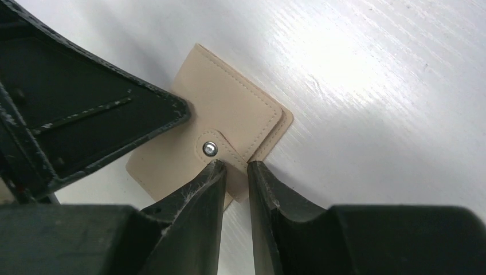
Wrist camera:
[request] Measured only along the gripper's pointing direction, how far away from the fingertips is the tan wallet? Tell me briefly.
[reply] 2.5 cm from the fingertips.
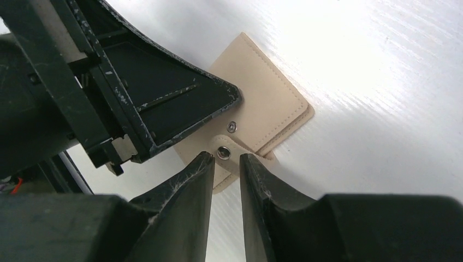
[request] Measured only along the gripper's pointing direction, how far away from the fingertips is the metal snap at 224,154? Tell me briefly.
[reply] 1.7 cm from the fingertips.
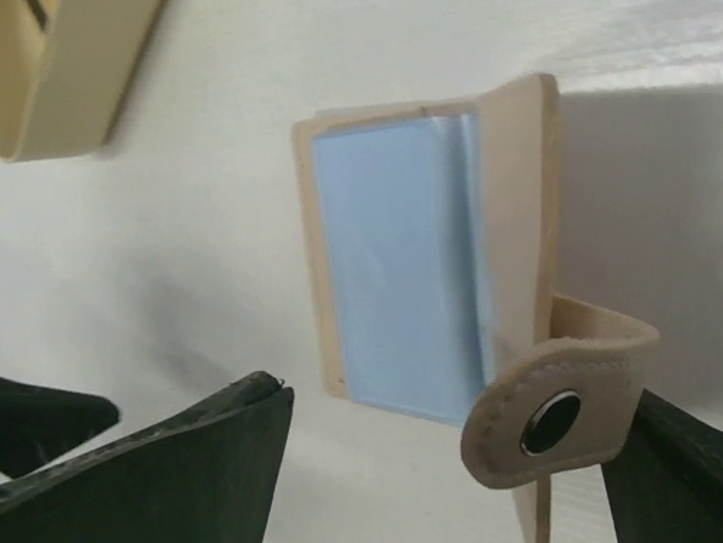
[request] Measured only along the gripper's pointing direction, how far away from the fingertips is the card holder at 455,343? Tell me briefly.
[reply] 4.6 cm from the fingertips.
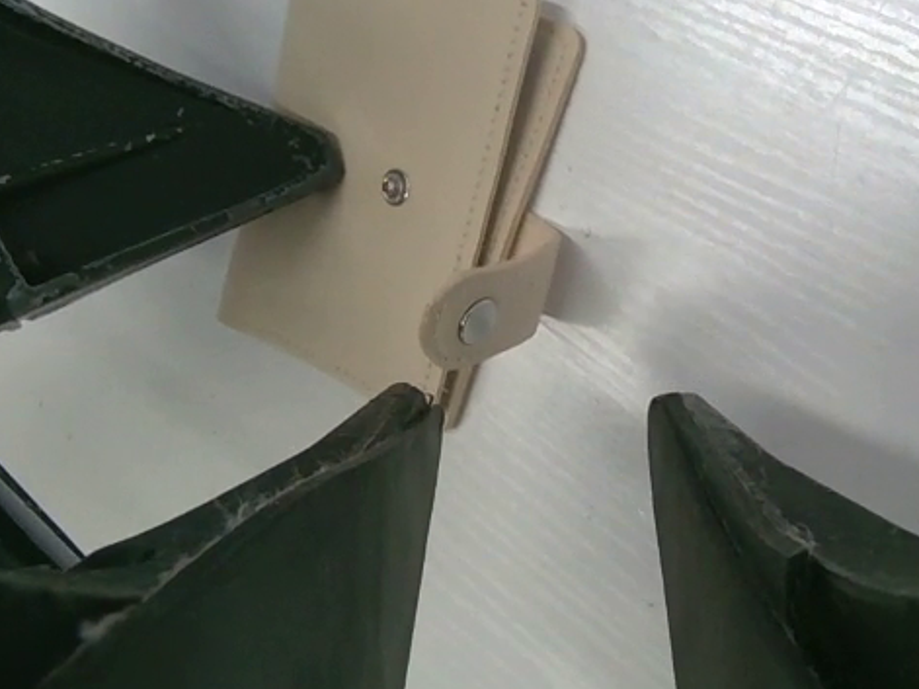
[request] Measured only along the gripper's pointing direction, how far away from the fingertips is the tan wallet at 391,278? Tell me briefly.
[reply] 5.9 cm from the fingertips.
